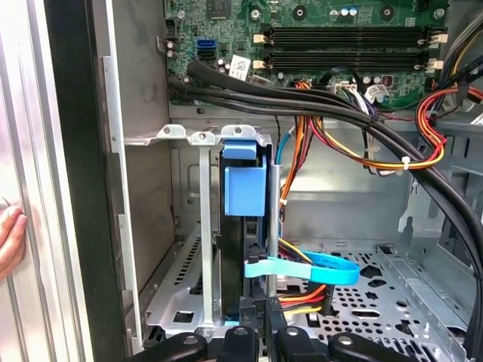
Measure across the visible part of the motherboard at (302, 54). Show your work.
Physical size ≈ 23.2 cm
Endpoints: (167, 54), (438, 54)
Apparent size = 438 - 167 = 271 px
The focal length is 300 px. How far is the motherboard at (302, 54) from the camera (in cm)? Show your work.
Distance from the camera = focal length × physical size / apparent size = 300 × 23.2 / 271 = 25.7 cm
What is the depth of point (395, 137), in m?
0.214
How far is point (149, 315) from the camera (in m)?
0.194
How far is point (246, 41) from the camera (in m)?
0.267
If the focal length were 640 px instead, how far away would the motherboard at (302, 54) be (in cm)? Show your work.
Distance from the camera = focal length × physical size / apparent size = 640 × 23.2 / 271 = 54.8 cm
